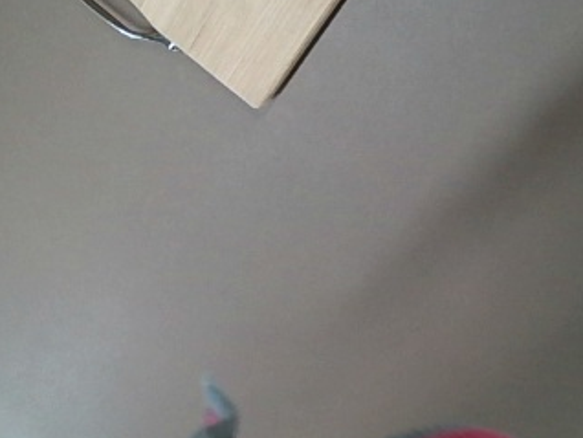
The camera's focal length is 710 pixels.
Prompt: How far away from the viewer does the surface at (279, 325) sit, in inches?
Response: 19.8 inches

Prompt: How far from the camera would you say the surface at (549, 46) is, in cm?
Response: 36.7 centimeters

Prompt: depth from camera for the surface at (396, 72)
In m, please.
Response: 0.399 meters

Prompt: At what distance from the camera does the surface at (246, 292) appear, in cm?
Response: 49.8 centimeters

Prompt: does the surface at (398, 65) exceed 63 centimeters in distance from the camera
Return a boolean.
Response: false

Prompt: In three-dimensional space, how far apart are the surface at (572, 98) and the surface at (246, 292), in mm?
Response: 246 millimeters

